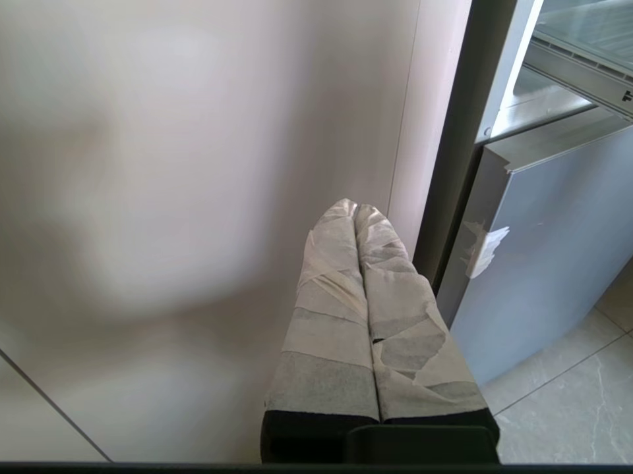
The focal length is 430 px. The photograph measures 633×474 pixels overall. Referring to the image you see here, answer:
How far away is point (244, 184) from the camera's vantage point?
441 mm

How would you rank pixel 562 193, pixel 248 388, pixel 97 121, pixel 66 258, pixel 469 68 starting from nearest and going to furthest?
1. pixel 97 121
2. pixel 66 258
3. pixel 469 68
4. pixel 562 193
5. pixel 248 388

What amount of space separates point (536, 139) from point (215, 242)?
1.381 feet

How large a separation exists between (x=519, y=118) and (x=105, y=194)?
49.8 cm

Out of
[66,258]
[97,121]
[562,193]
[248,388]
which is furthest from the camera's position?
[248,388]

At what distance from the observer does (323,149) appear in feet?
1.513

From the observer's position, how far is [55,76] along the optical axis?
300 millimetres

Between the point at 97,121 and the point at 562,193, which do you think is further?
the point at 562,193

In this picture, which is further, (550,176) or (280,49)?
(550,176)

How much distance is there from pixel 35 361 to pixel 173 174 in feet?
0.893

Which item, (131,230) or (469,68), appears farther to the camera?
(469,68)

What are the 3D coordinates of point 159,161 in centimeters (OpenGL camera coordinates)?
(-13.8, 6.6, -38.0)

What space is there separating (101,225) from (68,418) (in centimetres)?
33.1

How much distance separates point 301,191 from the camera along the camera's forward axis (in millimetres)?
486

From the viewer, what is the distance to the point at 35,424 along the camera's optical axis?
0.543 m

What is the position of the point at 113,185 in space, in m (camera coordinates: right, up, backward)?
(-0.177, 0.045, -0.375)

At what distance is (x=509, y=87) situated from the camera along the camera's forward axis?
1.685ft

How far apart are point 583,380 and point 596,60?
1024mm

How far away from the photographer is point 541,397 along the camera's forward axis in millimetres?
1147

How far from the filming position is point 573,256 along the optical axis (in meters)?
0.811

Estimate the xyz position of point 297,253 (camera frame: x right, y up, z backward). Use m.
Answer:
(-0.025, -0.020, -0.555)

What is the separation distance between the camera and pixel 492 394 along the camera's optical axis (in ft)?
3.784

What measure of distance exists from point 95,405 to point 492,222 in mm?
578
